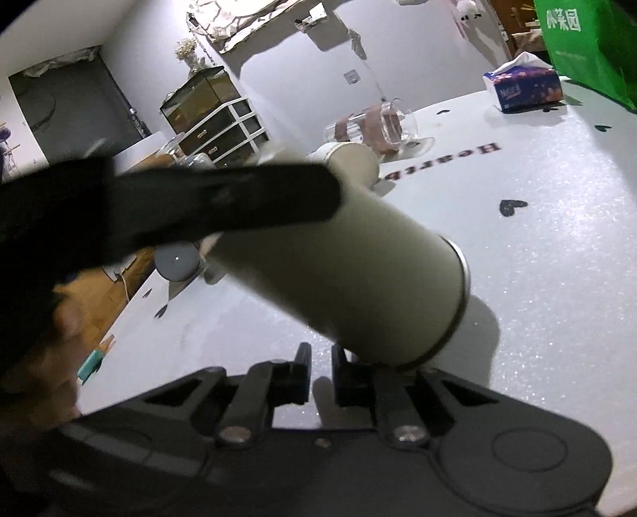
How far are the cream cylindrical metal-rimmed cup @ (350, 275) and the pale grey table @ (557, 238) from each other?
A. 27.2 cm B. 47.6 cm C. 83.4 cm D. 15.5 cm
D
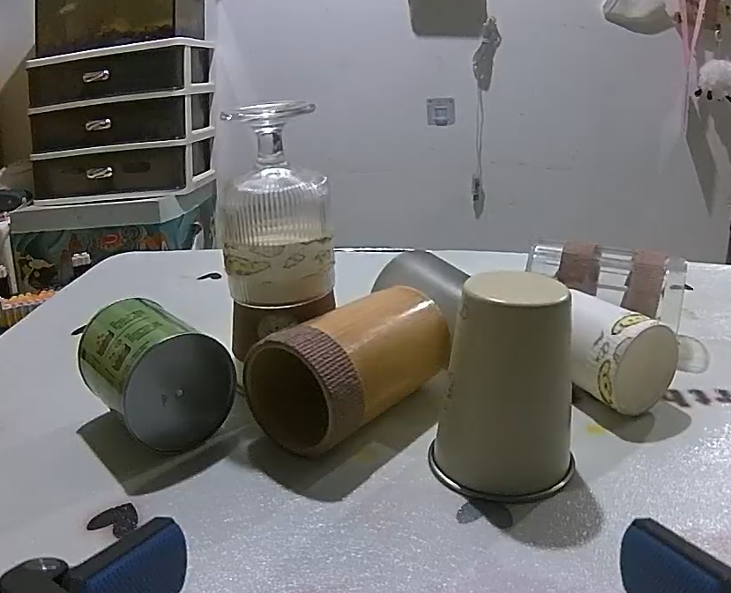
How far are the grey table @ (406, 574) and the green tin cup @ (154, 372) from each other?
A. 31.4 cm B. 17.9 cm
B
